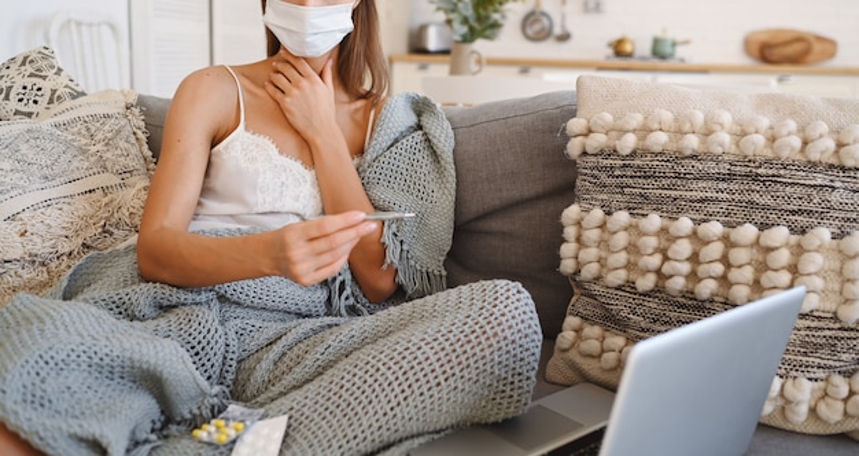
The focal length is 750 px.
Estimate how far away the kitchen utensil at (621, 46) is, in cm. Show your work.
Endpoints: (608, 46), (635, 46)
Real size: about 14.8 cm
Size in the image = 635 - 608 = 27 px
Depth = focal length * real size / size in the image = 750 * 14.8 / 27 = 411.1 cm
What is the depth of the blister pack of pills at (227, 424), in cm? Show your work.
Endpoints: (191, 434), (263, 411)
Real size: about 8.1 cm
Size in the image = sqrt((263 - 191)^2 + (434 - 411)^2) = 76 px
Depth = focal length * real size / size in the image = 750 * 8.1 / 76 = 79.9 cm
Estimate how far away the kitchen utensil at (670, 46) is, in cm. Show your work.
Endpoints: (651, 42), (689, 42)
Real size: about 20.8 cm
Size in the image = 689 - 651 = 38 px
Depth = focal length * real size / size in the image = 750 * 20.8 / 38 = 410.5 cm
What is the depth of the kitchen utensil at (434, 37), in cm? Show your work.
Endpoints: (413, 39), (452, 39)
Real size: about 22.6 cm
Size in the image = 452 - 413 = 39 px
Depth = focal length * real size / size in the image = 750 * 22.6 / 39 = 434.6 cm
